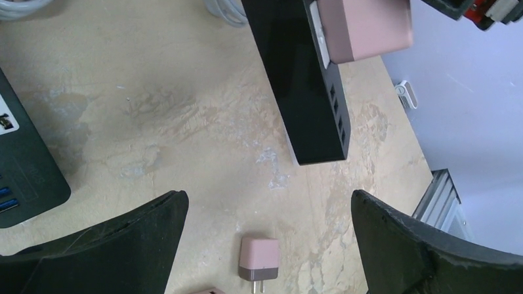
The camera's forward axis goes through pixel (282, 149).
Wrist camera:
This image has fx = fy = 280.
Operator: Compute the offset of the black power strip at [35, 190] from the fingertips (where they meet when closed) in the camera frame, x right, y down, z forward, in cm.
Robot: -17.1, 0.5, 5.4
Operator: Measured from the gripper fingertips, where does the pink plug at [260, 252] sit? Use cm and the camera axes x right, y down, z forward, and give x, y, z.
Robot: -1.7, 9.1, 16.7
